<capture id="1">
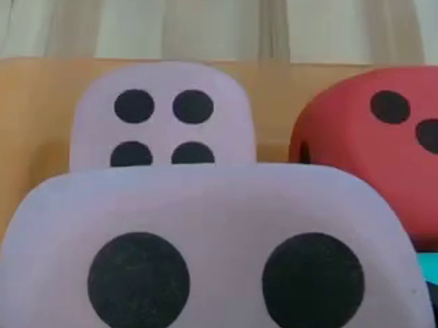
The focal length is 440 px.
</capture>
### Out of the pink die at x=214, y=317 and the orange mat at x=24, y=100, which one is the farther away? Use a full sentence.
Ranking the pink die at x=214, y=317 and the orange mat at x=24, y=100 by depth, the farther comes out as the orange mat.

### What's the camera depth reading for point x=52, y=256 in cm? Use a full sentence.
Measured from the camera, point x=52, y=256 is 7.1 cm away.

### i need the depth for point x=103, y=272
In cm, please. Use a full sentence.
The camera is separated from point x=103, y=272 by 7.1 cm.

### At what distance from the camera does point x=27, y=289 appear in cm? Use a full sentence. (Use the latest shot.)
The distance between the lens and point x=27, y=289 is 7.0 cm.

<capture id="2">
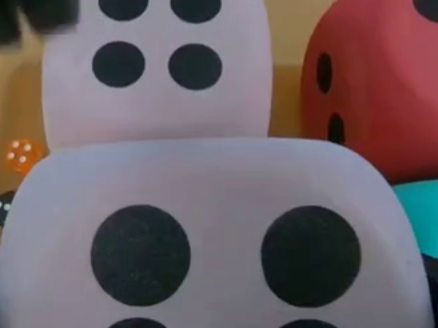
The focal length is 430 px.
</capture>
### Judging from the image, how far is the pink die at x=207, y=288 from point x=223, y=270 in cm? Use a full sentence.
The pink die at x=207, y=288 and point x=223, y=270 are 0.4 cm apart.

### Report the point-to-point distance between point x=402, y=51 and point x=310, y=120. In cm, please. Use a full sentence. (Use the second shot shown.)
A straight line from point x=402, y=51 to point x=310, y=120 would be 5.4 cm long.

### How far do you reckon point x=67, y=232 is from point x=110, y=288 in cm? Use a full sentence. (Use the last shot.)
Point x=110, y=288 lies at a distance from point x=67, y=232 of about 1.2 cm.

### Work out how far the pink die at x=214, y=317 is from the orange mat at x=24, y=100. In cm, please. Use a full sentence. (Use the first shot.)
A string stretched from the pink die at x=214, y=317 to the orange mat at x=24, y=100 would measure 19.7 cm.

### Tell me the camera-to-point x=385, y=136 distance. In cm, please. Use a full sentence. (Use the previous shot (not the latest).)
Point x=385, y=136 sits 19.2 cm from the camera.

